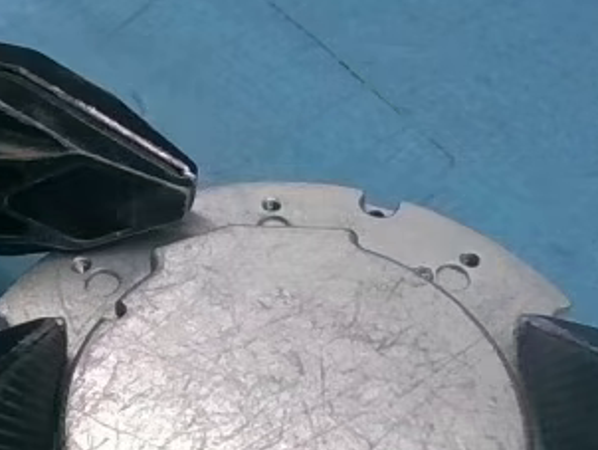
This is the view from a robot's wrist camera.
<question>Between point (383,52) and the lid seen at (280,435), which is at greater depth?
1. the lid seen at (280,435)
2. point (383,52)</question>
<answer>2</answer>
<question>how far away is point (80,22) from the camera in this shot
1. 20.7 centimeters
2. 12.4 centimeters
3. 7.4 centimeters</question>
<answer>1</answer>
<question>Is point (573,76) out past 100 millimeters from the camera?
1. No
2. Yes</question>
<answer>2</answer>
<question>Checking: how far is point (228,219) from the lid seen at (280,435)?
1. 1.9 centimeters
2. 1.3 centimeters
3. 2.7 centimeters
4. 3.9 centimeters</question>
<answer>4</answer>
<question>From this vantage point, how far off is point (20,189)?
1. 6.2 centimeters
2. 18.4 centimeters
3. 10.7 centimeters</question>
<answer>3</answer>
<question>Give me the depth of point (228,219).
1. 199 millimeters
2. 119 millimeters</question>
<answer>2</answer>
